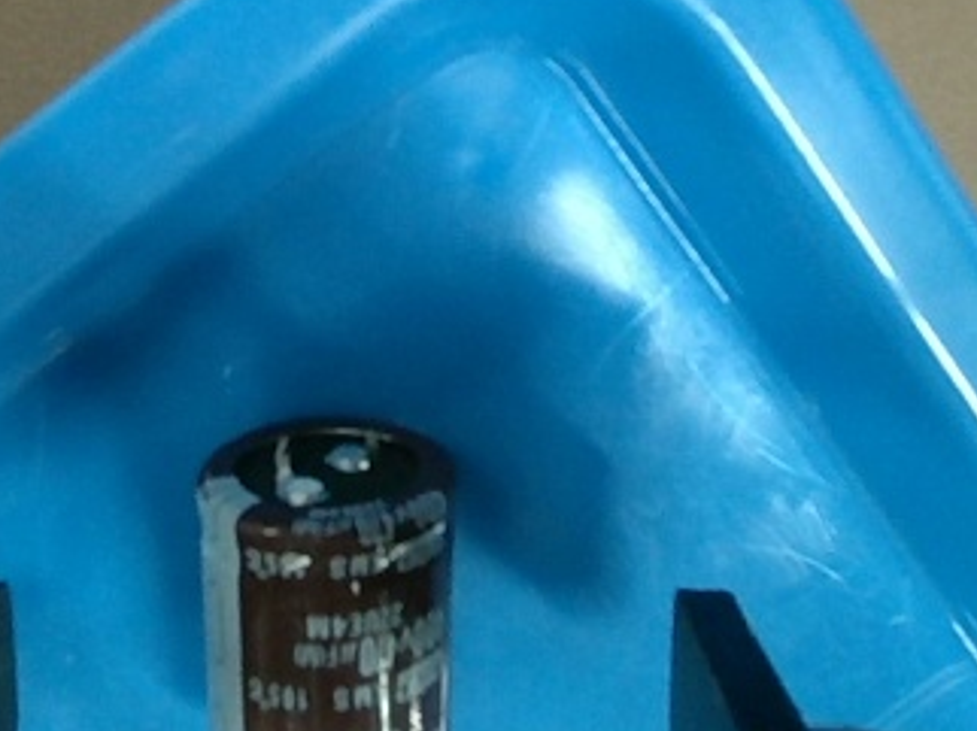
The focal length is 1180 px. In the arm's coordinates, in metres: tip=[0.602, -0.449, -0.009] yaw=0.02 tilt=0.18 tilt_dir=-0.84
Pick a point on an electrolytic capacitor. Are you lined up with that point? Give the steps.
Electrolytic capacitor: at (323, 638)
Spot straight below the gripper: (342, 658)
Offset right in the image ≈ -0.003 m
Offset up in the image ≈ 0.023 m
Image right, in the arm's axes = (cos(yaw), sin(yaw)) = (cos(0.02), sin(0.02)) = (1.000, 0.020)
Image up, in the arm's axes = (-sin(yaw), cos(yaw)) = (-0.020, 1.000)
Move = offset right * image right + offset up * image up = -0.003 * (1.000, 0.020) + 0.023 * (-0.020, 1.000) = (-0.003, 0.023) m
Target = tip + move = (0.602, -0.449) + (-0.003, 0.023) = (0.599, -0.426) m
Length of the move = sqrt((-0.003)^2 + 0.023^2) = 0.023 m
Lined up (within 0.02 m)? 0.023 >= 0.02, so no
